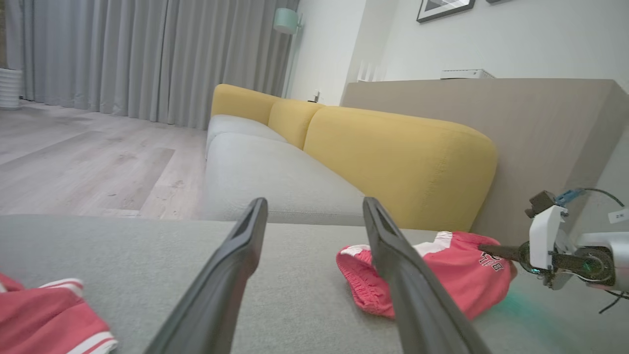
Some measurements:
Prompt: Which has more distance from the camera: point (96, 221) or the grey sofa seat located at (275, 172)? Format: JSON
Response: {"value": "grey sofa seat located at (275, 172)"}

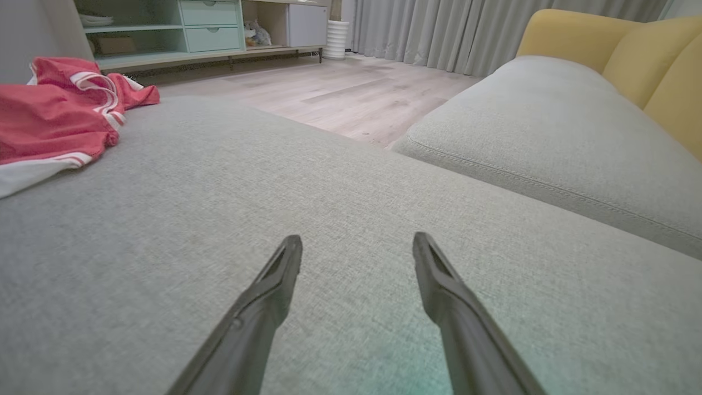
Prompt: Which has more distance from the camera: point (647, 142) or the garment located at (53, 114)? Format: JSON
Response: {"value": "point (647, 142)"}

